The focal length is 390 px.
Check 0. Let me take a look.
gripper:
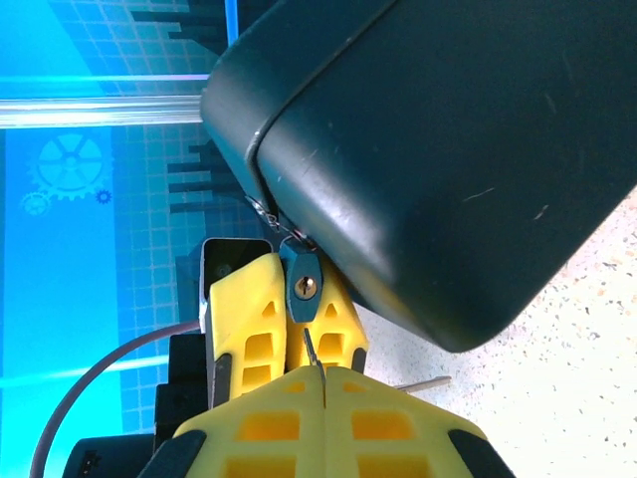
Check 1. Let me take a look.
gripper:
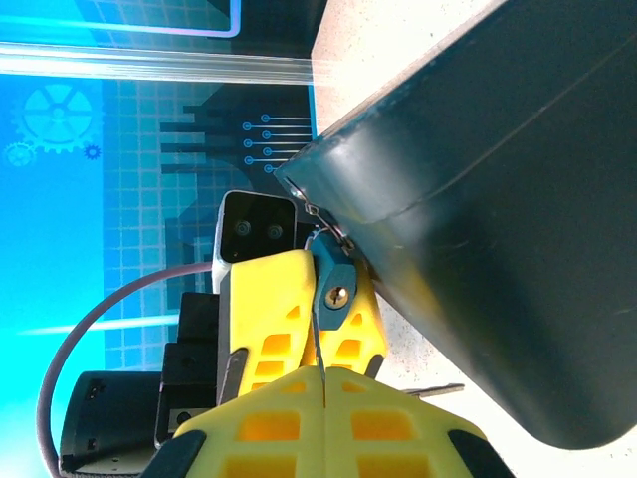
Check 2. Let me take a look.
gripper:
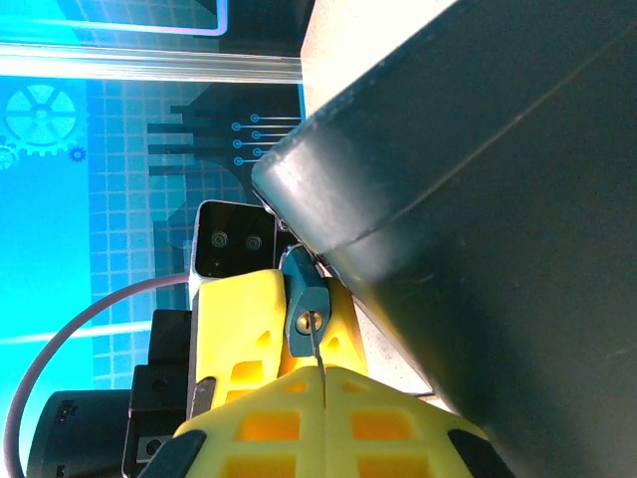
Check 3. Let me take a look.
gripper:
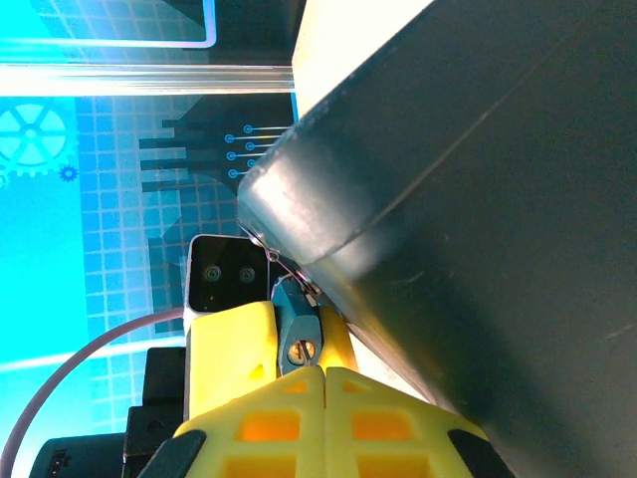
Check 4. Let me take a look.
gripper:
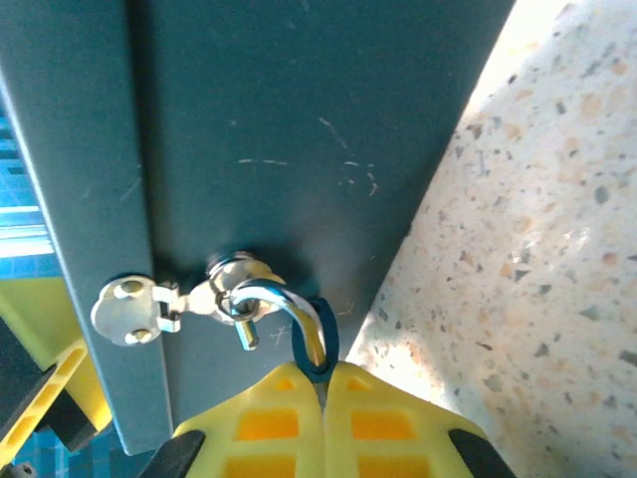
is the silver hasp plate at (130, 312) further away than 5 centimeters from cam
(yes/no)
yes
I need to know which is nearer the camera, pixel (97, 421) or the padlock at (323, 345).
the padlock at (323, 345)
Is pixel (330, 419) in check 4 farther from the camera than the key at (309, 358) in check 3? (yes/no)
no
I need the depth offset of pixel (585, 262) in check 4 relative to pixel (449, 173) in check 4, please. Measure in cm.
-2.5 centimeters
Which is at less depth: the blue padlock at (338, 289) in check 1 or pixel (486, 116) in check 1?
pixel (486, 116) in check 1
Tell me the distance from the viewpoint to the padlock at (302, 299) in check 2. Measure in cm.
10.9 centimeters
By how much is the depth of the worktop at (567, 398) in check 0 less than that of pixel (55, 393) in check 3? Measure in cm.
44.5 centimeters
